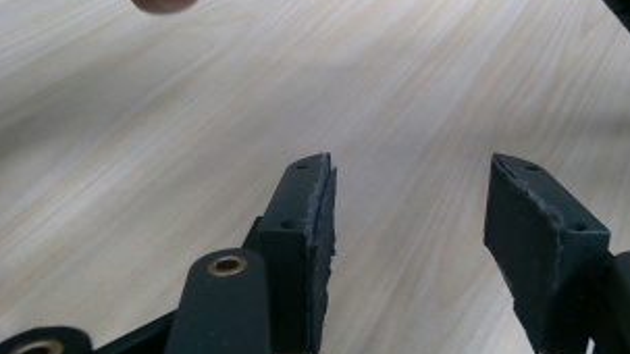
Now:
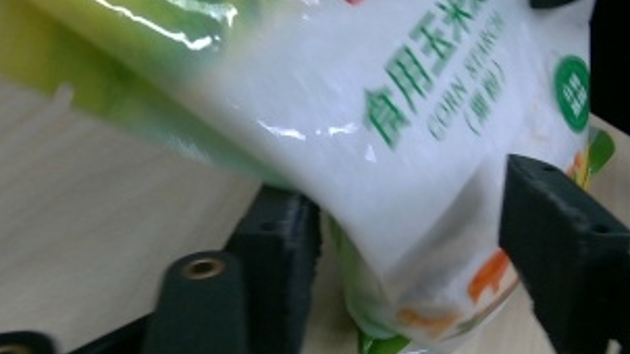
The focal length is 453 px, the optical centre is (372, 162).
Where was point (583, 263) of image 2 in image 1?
on the gripper
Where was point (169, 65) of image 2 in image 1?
out of view
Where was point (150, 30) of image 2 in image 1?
out of view
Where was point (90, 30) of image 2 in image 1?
out of view
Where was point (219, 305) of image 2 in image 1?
on the gripper
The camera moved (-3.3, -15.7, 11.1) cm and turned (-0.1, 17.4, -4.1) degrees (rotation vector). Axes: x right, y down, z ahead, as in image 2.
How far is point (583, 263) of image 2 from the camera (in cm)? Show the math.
Match in image 1: it moves with the camera, so can't triangulate
Depth by eye ≈ 7.3 cm
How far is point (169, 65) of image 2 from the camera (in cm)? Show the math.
Match in image 1: out of view, so can't triangulate
Depth by eye ≈ 6.7 cm
